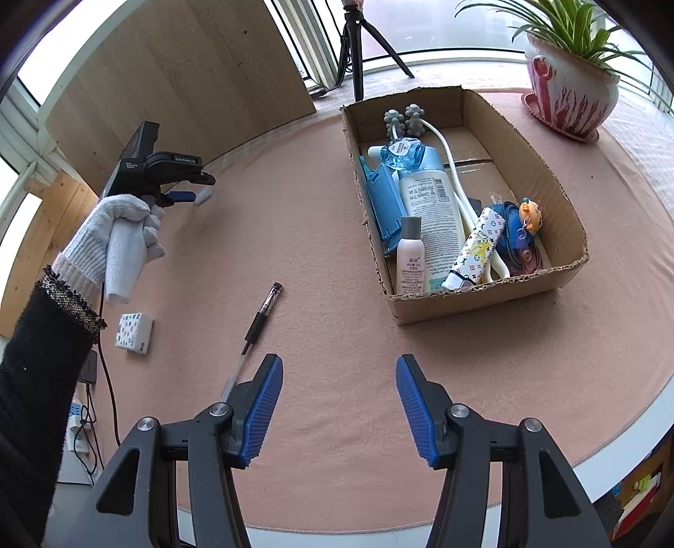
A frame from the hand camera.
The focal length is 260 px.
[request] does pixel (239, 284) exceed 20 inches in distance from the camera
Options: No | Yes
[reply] No
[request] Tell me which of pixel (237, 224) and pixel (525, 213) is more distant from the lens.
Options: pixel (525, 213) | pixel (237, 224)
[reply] pixel (237, 224)
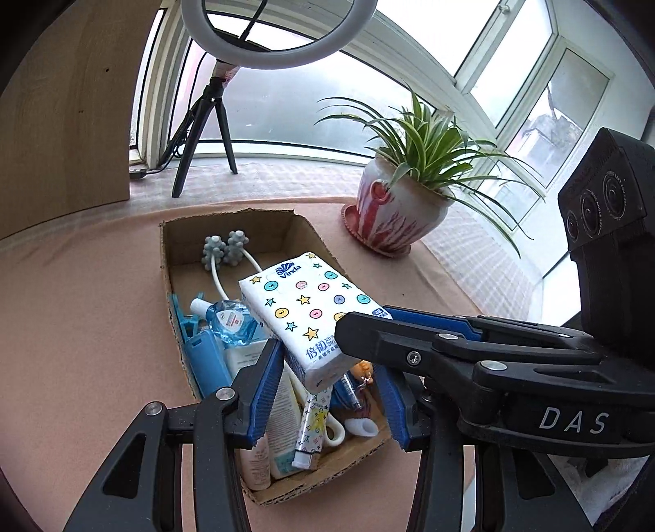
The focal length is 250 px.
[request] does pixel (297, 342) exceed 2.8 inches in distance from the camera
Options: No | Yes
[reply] Yes
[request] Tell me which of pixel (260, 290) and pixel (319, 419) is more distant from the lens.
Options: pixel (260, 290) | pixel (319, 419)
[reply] pixel (319, 419)
